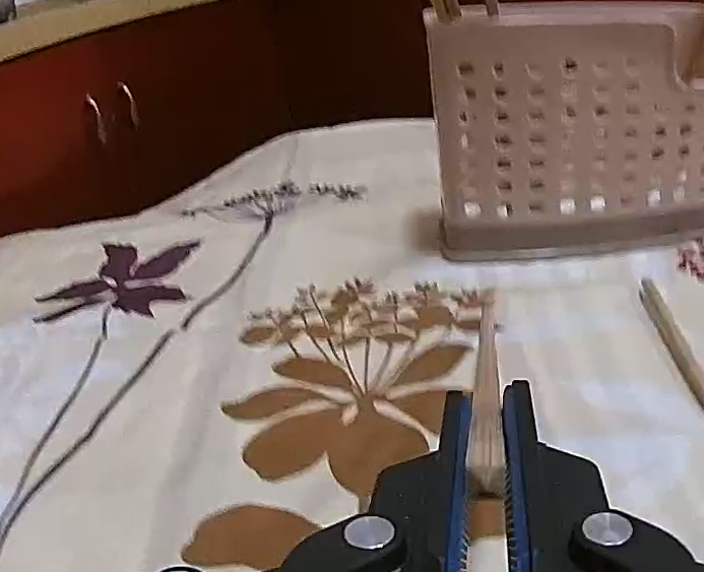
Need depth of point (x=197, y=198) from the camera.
62.8cm.
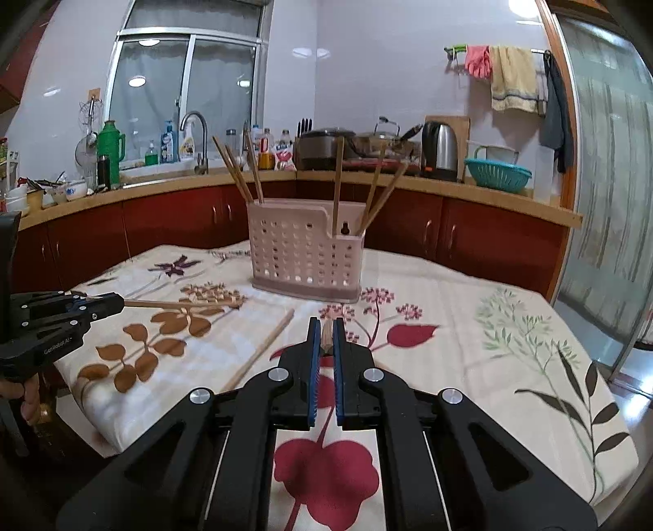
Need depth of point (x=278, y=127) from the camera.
156.2cm.
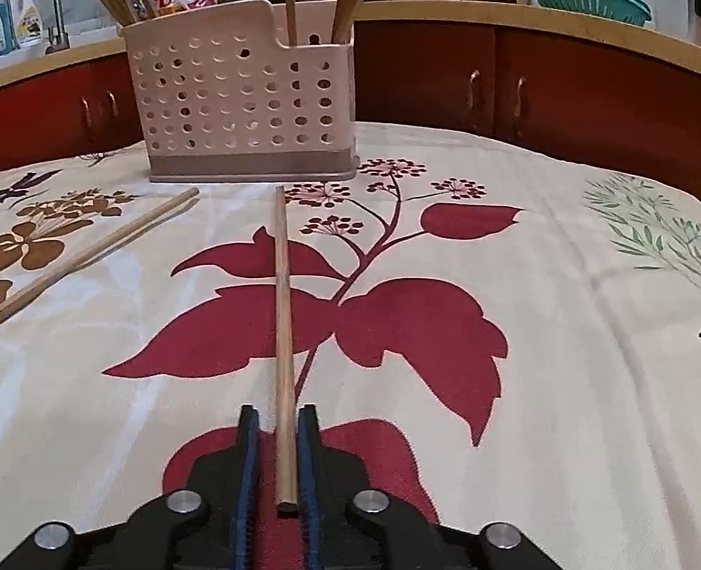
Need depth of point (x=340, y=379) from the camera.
14.8cm.
